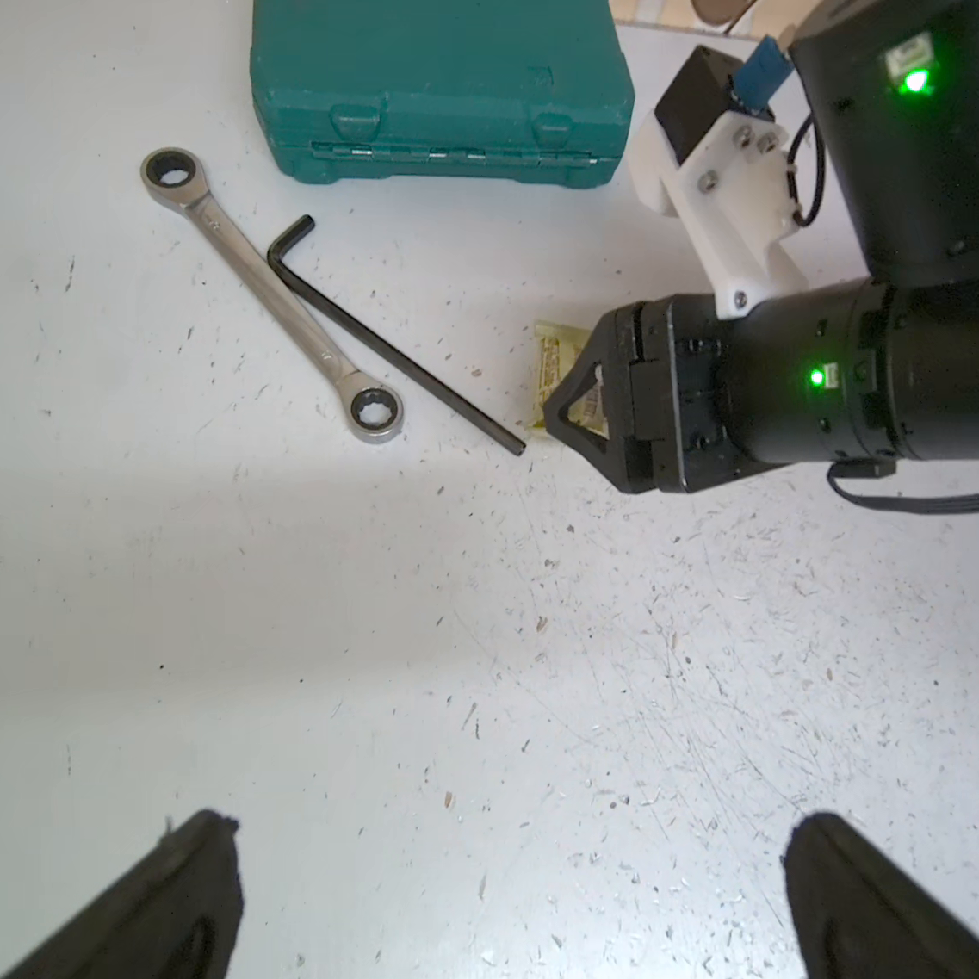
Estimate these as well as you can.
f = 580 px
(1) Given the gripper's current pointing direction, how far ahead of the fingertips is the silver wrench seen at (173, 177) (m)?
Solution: Something like 0.354 meters.
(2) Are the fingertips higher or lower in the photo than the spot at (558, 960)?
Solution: In the photo, the fingertips appear higher than the spot at (558, 960).
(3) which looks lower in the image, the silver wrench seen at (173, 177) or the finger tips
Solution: In the image, the finger tips appear lower than the silver wrench seen at (173, 177).
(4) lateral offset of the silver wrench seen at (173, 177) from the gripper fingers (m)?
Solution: 0.219 meters left, approximately.
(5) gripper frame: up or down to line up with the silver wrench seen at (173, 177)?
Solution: The gripper should go up.
